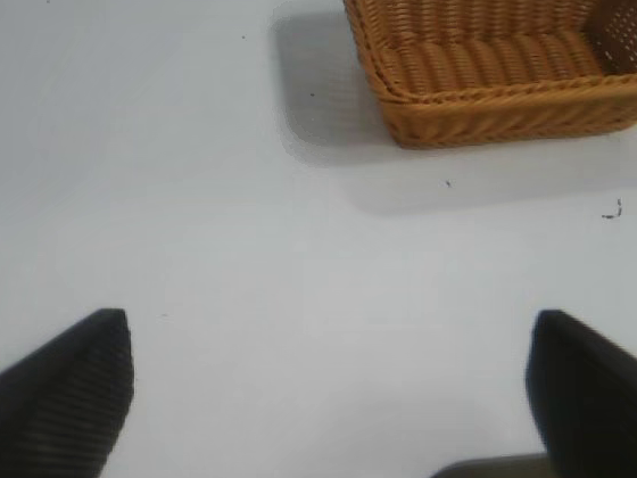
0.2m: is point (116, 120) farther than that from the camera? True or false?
True.
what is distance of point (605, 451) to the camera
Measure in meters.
About 0.095m.
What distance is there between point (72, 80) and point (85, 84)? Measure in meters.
Best guess: 0.013m.
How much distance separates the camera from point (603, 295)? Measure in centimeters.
Depth: 37.2cm.
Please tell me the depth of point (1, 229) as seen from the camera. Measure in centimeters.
Looks like 40.2cm.
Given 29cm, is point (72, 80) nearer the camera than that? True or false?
False.
